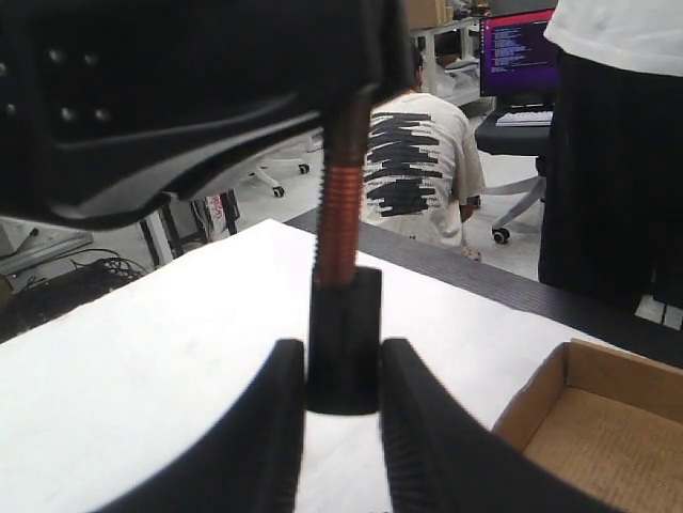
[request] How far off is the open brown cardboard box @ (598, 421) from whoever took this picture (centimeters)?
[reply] 37.6 cm.
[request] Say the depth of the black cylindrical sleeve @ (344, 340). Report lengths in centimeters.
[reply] 11.3 cm.
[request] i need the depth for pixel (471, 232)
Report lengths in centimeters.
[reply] 224.0 cm.
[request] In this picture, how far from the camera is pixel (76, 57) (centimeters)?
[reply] 11.0 cm.
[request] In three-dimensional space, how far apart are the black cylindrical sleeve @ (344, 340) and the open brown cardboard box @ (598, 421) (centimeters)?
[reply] 33.9 cm.
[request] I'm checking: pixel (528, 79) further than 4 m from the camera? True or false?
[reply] False.
